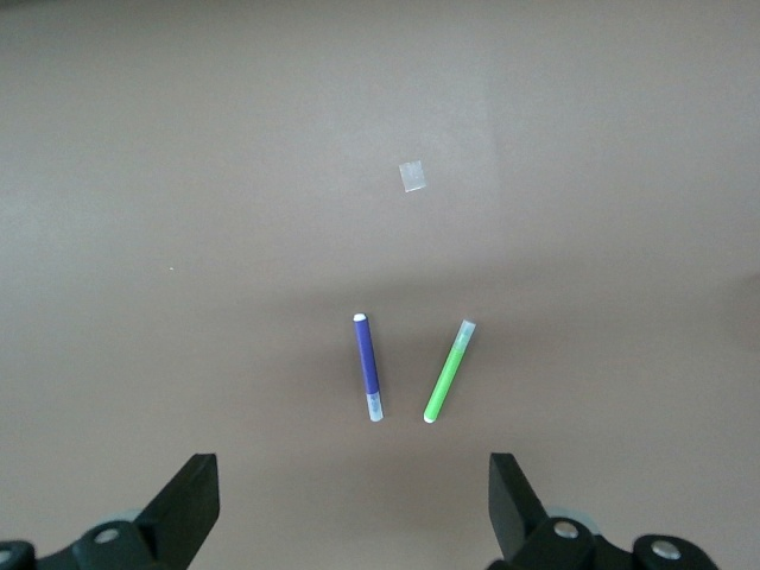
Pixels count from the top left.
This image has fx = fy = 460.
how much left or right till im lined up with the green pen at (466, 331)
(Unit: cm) Right: 10 cm
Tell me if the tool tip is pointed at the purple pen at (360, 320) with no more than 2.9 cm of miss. Yes
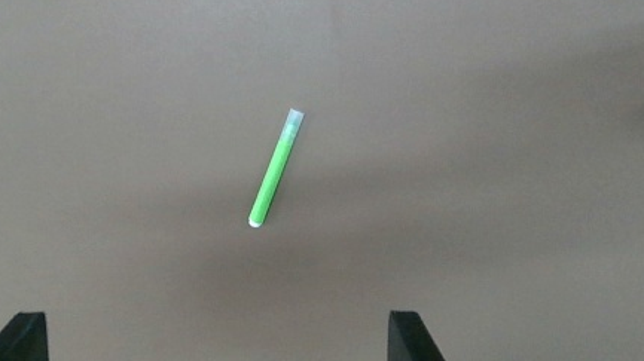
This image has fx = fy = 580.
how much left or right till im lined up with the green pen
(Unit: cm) Right: 3 cm
